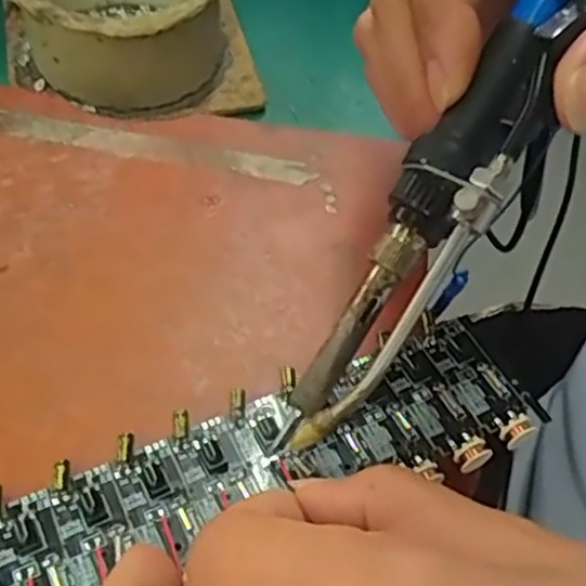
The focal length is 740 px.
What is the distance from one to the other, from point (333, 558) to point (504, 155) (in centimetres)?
10.6

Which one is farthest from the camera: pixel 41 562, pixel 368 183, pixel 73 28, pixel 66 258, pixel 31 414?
pixel 73 28

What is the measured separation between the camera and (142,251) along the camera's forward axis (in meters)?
0.241

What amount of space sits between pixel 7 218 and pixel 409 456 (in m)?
0.147

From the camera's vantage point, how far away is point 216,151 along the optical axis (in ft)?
0.885

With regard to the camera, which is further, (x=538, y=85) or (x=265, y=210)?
(x=265, y=210)

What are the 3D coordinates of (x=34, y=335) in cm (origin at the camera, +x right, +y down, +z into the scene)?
(-7.5, 1.2, 21.9)

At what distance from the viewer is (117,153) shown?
26.6cm

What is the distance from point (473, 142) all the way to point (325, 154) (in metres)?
0.091

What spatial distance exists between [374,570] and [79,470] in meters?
0.104

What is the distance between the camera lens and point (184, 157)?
0.874 ft

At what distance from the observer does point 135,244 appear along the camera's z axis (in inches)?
9.54

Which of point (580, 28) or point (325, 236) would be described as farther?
point (325, 236)

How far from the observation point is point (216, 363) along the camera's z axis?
0.708ft

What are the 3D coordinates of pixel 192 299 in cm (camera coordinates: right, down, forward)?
(-3.1, 0.2, 23.1)

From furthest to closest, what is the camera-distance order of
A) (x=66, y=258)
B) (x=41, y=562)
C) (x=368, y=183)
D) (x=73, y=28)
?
1. (x=73, y=28)
2. (x=368, y=183)
3. (x=66, y=258)
4. (x=41, y=562)

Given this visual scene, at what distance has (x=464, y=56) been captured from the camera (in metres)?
0.186

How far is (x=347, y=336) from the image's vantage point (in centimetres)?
18.9

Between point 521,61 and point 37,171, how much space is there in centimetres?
16.2

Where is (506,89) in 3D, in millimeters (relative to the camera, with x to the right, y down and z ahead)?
(55, -52, 187)

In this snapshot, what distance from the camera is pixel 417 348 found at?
0.221 metres

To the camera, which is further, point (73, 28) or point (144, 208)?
point (73, 28)
